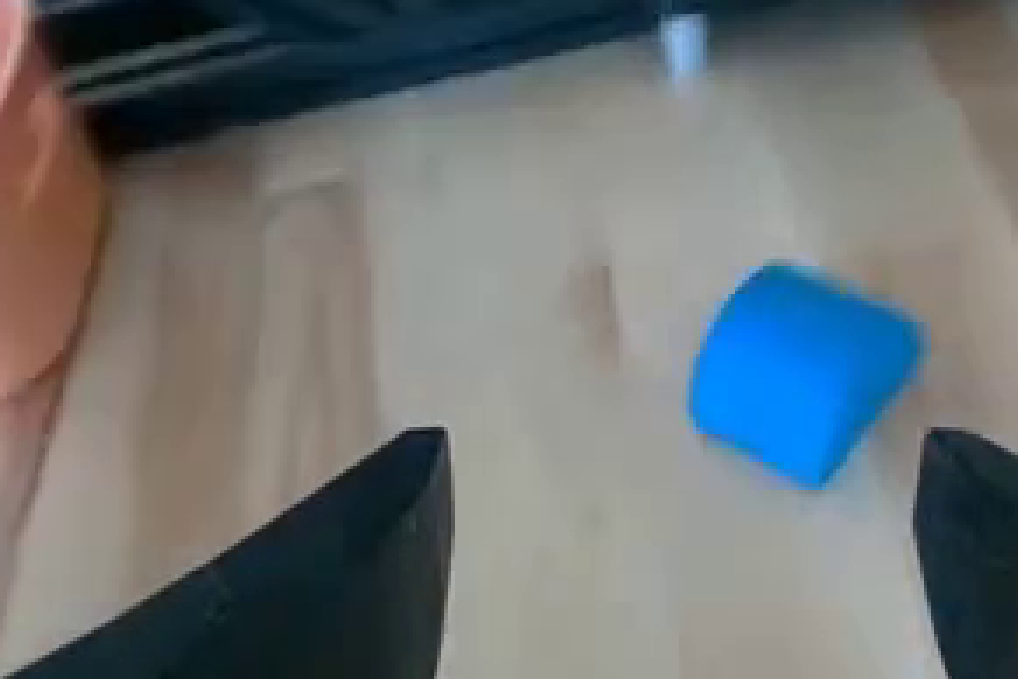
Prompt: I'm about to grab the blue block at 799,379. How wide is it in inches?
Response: 1.4in.

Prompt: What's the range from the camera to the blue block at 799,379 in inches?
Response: 8.3in.

